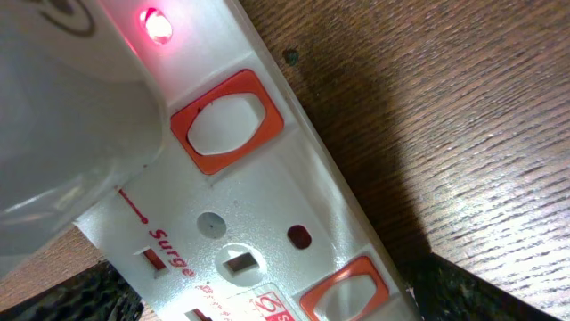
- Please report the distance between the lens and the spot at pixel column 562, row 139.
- 7.5 cm.
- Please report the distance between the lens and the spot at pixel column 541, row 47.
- 6.9 cm.
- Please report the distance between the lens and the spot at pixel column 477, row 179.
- 8.1 cm.
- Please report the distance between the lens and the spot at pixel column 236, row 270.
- 7.4 cm.
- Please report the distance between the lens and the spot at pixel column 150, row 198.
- 7.0 cm.
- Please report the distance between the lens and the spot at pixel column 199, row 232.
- 7.0 cm.
